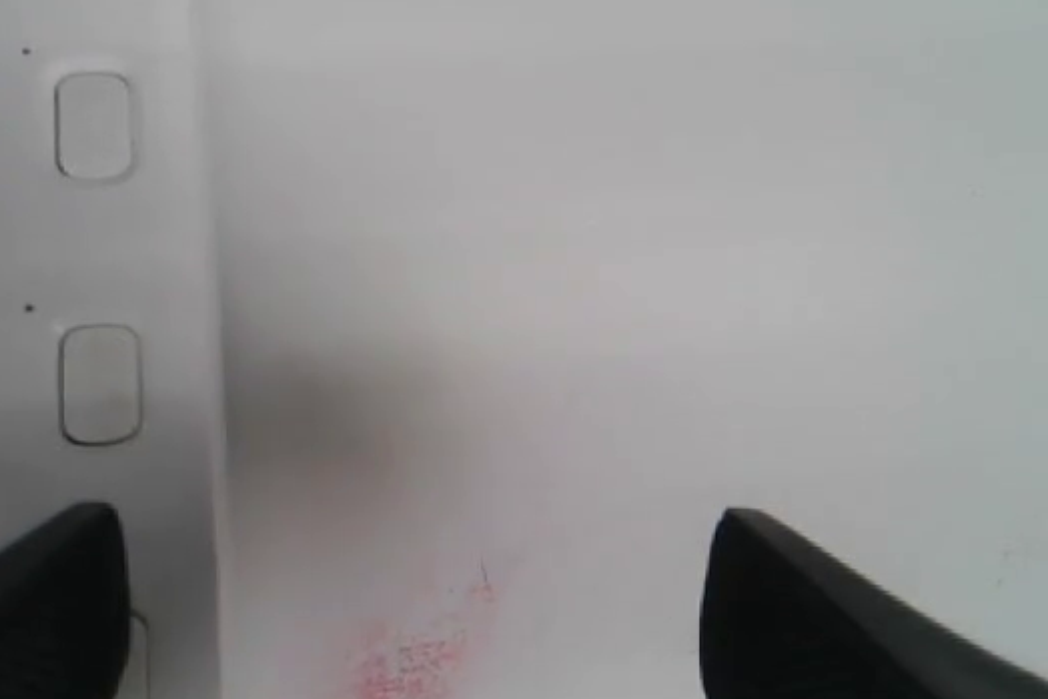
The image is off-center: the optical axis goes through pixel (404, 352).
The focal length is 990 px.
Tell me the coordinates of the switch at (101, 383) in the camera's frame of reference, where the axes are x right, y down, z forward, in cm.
(-4.5, 0.5, 14.8)
